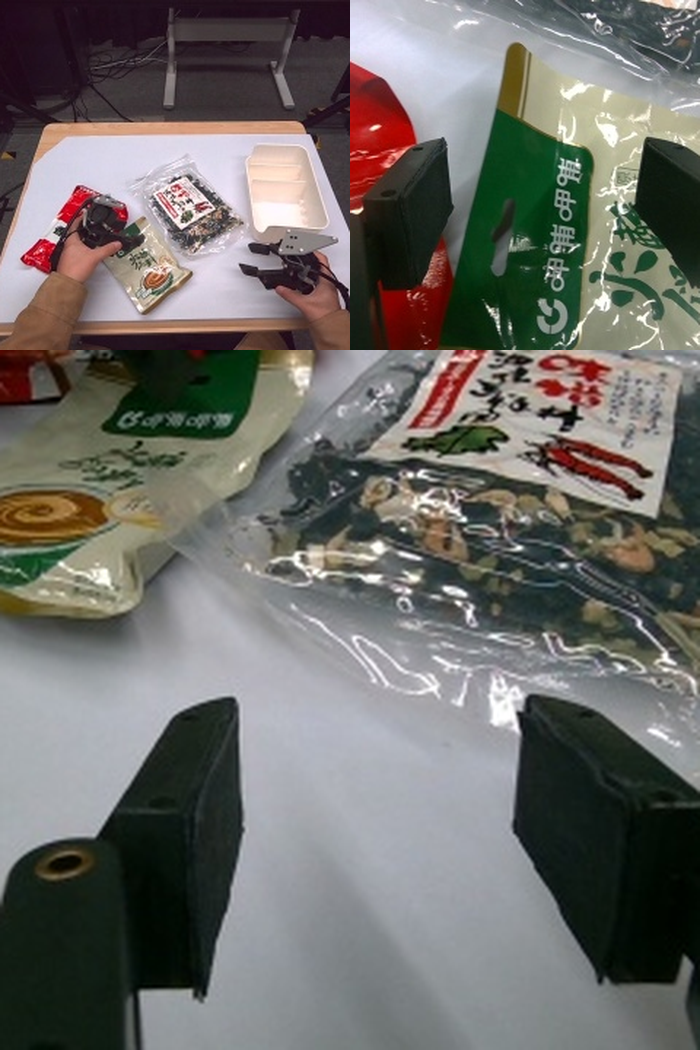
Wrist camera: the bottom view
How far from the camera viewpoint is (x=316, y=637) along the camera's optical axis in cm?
18.8

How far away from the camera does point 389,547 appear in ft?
0.631

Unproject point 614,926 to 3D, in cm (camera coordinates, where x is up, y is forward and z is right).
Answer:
(-2.7, 7.6, 3.1)

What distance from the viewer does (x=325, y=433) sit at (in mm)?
252

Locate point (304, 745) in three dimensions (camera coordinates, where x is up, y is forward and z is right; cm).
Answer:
(-1.2, 17.4, -1.3)

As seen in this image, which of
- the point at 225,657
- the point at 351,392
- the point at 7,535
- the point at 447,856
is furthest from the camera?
the point at 351,392

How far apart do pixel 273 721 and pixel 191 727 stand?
0.291ft

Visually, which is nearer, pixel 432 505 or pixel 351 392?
pixel 432 505

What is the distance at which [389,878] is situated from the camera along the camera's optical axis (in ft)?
0.487

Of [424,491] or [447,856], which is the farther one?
[424,491]

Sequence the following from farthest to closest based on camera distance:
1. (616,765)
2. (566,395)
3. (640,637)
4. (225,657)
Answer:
(566,395) > (225,657) > (640,637) > (616,765)

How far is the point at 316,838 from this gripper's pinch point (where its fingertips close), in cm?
5.3

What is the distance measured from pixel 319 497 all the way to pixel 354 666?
0.068m

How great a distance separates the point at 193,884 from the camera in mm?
69

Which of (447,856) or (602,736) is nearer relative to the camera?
(602,736)

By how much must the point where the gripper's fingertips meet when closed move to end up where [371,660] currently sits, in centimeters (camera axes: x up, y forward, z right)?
(1.8, 6.6, 0.2)

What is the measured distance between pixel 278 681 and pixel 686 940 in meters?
0.135

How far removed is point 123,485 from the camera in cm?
24.2

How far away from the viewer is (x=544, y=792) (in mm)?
94

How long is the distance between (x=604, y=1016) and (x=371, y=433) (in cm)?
21.0

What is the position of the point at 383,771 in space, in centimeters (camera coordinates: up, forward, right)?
(-1.9, 16.8, 0.9)

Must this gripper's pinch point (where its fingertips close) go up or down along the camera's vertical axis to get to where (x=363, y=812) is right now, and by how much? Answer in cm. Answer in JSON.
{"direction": "down", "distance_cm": 2.2}

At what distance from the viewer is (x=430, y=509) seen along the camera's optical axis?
19.8 centimetres

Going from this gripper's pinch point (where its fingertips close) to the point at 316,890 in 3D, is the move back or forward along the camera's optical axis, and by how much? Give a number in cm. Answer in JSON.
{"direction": "forward", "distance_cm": 3.4}

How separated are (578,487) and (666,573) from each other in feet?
0.131

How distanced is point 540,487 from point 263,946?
0.516ft

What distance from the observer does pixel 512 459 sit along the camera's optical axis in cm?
21.2
